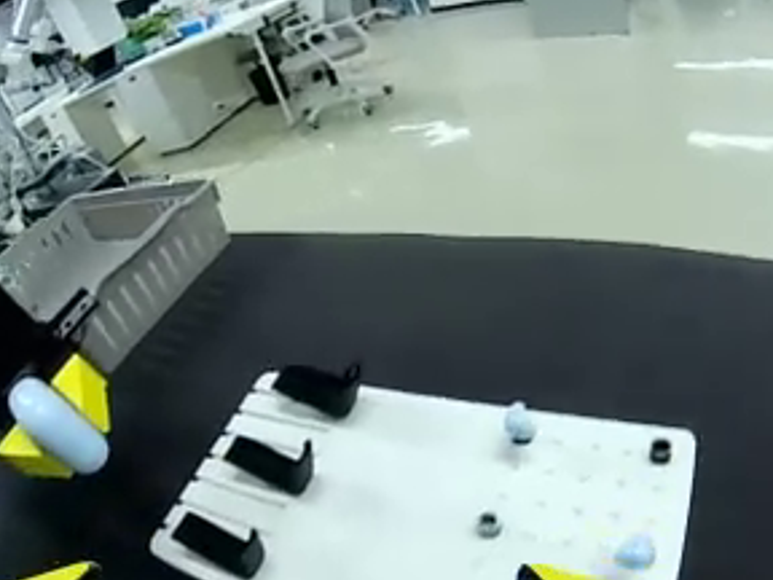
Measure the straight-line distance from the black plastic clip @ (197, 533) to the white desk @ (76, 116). 452.9 cm
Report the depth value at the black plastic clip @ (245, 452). 33.9 cm
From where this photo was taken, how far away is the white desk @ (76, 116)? 383.4 cm
